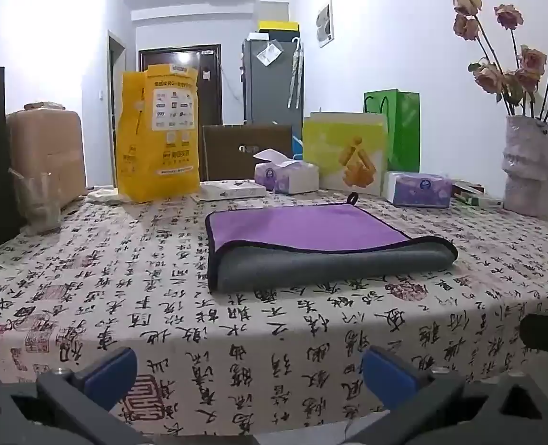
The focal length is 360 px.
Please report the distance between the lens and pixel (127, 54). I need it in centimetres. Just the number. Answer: 416.3
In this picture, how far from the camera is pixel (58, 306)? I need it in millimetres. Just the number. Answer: 300
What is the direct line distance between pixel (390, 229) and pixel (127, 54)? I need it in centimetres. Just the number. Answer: 480.4
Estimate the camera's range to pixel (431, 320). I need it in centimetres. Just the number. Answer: 29.8
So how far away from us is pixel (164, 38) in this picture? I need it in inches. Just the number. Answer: 177.8
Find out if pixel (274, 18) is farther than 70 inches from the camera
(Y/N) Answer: Y
